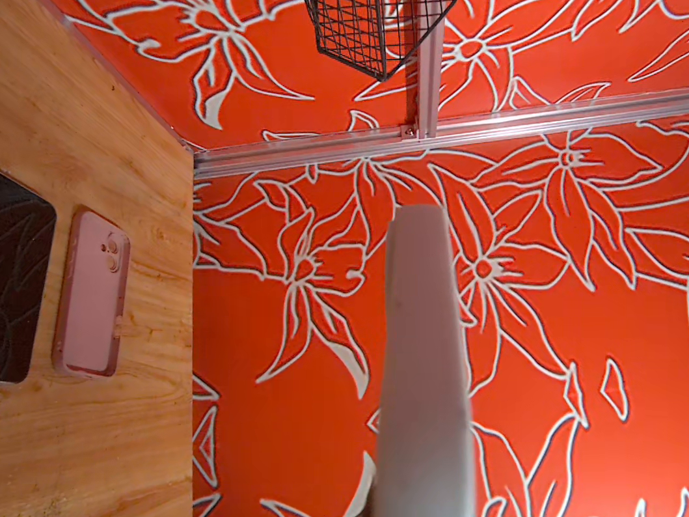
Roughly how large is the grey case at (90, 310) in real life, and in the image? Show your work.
Actual size: about 15.2 cm
Endpoints: (82, 375), (102, 216)
Apparent size = sqrt((102 - 82)^2 + (375 - 216)^2) = 160 px
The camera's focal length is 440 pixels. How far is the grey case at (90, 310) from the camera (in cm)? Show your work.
Depth = focal length * actual size / apparent size = 440 * 15.2 / 160 = 41.8 cm
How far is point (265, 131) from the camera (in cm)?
73.7
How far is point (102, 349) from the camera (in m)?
0.441
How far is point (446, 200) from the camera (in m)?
0.766
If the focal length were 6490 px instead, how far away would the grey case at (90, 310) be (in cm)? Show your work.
Depth = focal length * actual size / apparent size = 6490 * 15.2 / 160 = 616.5 cm
